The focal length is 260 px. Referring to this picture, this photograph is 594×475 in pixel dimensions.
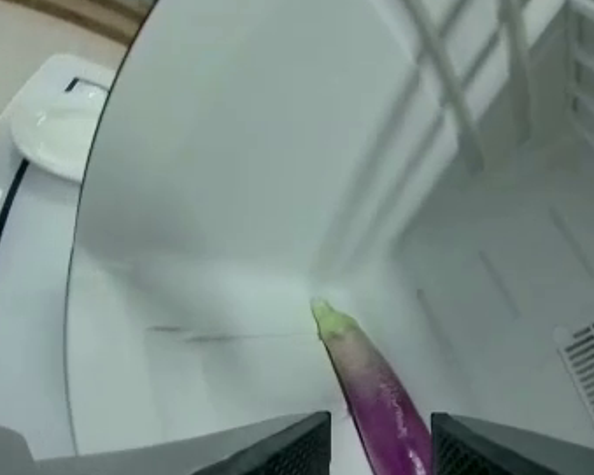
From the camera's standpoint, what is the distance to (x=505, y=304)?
14.5 cm

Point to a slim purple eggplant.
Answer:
[381, 411]

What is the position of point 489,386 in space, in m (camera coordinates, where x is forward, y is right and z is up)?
(0.136, 0.134, -0.106)

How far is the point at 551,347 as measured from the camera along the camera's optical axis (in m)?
0.110

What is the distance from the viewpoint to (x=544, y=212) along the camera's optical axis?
13.8 cm

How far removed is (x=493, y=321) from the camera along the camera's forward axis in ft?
0.490

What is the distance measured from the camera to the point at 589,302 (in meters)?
0.097

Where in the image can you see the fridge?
[256, 141]

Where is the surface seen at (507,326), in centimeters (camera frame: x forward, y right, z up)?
(13.9, 14.6, -6.0)

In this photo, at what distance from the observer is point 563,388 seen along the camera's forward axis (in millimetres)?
94

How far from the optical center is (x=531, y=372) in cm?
11.5

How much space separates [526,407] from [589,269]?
0.108 metres

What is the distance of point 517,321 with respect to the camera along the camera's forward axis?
0.440ft
